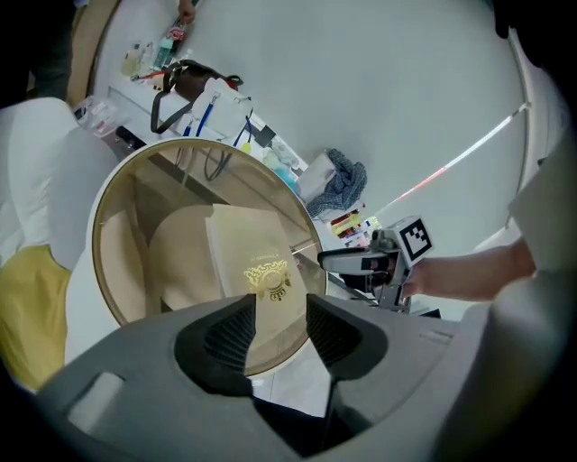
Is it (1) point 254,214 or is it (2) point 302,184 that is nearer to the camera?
(1) point 254,214

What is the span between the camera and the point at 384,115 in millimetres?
477

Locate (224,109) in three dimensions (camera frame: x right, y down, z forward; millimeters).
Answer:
(-244, -466, 402)

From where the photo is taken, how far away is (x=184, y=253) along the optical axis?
38.7cm

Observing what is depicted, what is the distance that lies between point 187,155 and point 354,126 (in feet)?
2.418

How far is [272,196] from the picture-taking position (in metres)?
0.630

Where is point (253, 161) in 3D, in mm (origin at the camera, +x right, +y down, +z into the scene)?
(-133, -264, 495)

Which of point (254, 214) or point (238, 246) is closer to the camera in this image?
point (238, 246)

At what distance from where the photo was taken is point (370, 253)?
19.5 centimetres

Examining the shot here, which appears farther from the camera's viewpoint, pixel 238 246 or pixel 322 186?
pixel 322 186

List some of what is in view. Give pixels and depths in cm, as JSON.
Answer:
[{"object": "book", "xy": [257, 257], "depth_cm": 22.6}]

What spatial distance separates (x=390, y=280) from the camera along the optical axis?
178mm

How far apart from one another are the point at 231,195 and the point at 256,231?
500mm

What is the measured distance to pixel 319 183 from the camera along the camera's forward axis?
650 mm

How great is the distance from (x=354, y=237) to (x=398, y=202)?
419 millimetres

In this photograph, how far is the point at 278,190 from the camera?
1.962 ft

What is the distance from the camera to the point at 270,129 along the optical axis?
623 mm

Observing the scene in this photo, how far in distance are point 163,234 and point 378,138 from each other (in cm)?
102.9
